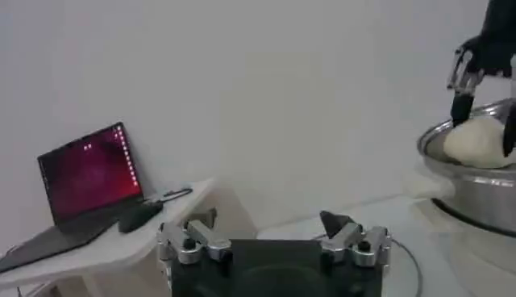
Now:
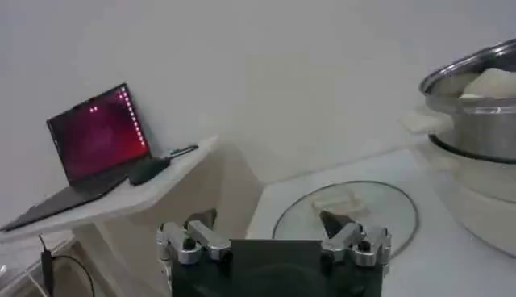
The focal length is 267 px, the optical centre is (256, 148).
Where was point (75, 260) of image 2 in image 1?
out of view
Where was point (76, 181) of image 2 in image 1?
[62, 222]
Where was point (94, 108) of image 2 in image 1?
[88, 146]
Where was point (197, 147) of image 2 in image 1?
[192, 190]
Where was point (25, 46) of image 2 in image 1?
[24, 84]
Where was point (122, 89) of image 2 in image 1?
[117, 127]
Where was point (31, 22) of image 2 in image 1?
[33, 62]
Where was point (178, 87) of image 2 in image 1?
[175, 128]
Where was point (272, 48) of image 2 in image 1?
[269, 94]
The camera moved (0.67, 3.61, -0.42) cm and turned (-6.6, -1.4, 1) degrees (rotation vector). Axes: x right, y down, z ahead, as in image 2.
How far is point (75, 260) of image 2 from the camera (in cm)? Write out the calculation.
In image 1: out of view, so can't triangulate
Estimated depth ~ 113.9 cm
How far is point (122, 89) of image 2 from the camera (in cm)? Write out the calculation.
In image 1: (117, 127)
Lens distortion: small
Without the rotation = (117, 127) rotated by (6.6, 1.4, -1) degrees = (123, 98)
Shift in y = 98 - 89 = 9 px, too small to triangulate
Estimated depth ~ 83.2 cm
